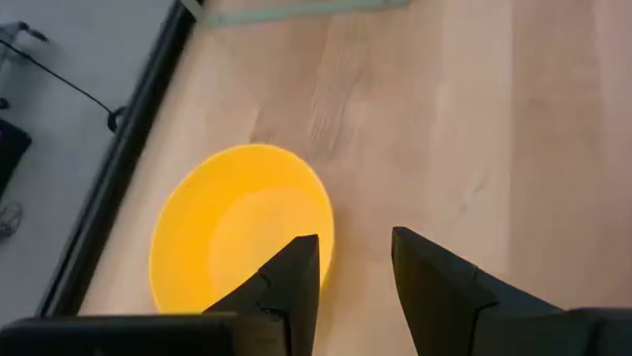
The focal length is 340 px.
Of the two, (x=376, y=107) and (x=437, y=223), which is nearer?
(x=437, y=223)

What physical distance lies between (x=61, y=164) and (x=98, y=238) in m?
1.83

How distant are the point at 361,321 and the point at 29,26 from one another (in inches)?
126.28

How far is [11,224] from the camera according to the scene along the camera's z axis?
5.560 feet

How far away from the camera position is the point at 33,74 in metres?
2.15

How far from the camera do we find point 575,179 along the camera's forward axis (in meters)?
0.19

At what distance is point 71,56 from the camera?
207.7cm

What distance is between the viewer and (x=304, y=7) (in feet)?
1.02

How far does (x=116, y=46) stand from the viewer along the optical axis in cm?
194.8

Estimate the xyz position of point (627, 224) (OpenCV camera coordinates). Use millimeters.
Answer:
(162, 24, 171)

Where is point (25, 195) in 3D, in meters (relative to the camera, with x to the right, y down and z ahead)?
(-1.501, 0.089, 1.742)

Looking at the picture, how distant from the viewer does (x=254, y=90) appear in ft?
0.97

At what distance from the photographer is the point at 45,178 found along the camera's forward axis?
5.696 ft

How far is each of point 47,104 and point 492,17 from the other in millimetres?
2449

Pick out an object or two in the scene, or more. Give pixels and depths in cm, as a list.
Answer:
- yellow bowl (242, 228): 24.5 cm

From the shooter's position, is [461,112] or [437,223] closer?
[437,223]

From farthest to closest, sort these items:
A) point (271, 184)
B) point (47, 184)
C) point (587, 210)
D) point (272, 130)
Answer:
1. point (47, 184)
2. point (272, 130)
3. point (271, 184)
4. point (587, 210)

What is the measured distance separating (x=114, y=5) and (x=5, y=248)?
1524mm
